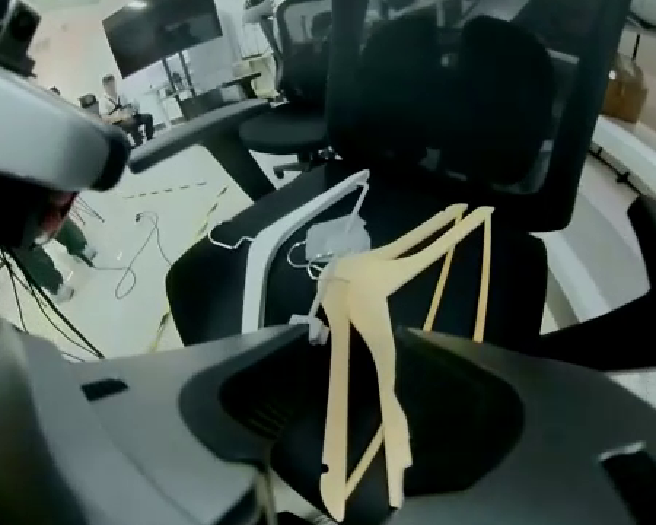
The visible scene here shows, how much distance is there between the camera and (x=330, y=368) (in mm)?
238

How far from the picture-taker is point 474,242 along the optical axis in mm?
284

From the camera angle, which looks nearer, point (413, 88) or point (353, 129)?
point (413, 88)

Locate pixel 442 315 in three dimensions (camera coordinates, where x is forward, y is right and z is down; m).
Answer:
(0.240, 0.131, 0.067)

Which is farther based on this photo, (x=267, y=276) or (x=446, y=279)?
(x=267, y=276)

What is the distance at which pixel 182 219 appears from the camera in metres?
1.321

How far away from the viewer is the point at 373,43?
0.786 feet

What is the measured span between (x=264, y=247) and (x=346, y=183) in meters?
0.192

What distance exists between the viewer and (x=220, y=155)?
0.341m

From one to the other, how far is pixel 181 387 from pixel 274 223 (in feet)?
1.059

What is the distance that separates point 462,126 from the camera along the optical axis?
24.4cm

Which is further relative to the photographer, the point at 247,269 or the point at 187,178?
the point at 187,178

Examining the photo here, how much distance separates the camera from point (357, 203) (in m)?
0.365

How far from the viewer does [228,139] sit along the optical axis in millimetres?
325

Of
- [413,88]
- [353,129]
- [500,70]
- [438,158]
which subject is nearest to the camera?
[500,70]

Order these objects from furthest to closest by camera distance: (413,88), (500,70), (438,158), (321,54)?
1. (321,54)
2. (438,158)
3. (413,88)
4. (500,70)

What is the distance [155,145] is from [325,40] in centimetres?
100.4

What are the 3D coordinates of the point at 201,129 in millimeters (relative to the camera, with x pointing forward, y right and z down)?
(274, -198, -190)

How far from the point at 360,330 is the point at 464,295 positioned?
0.134 metres

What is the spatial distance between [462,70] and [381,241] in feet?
0.922

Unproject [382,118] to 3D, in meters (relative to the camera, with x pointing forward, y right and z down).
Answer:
(0.324, 0.093, -0.250)

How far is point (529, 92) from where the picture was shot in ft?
0.497

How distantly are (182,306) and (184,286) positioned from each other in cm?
3.3
